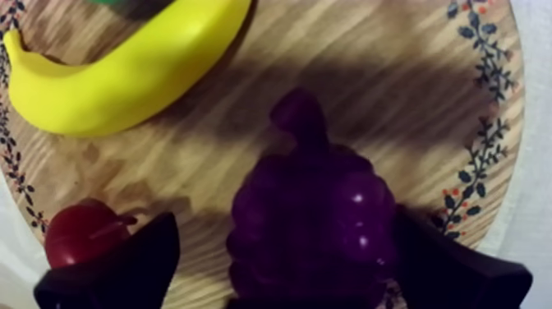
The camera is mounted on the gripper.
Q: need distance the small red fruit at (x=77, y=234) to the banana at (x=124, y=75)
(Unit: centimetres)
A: 9.4cm
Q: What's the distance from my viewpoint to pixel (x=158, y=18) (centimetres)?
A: 10.4cm
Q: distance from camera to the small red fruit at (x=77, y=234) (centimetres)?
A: 14.2cm
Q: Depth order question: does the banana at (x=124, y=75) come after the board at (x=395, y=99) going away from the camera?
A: No
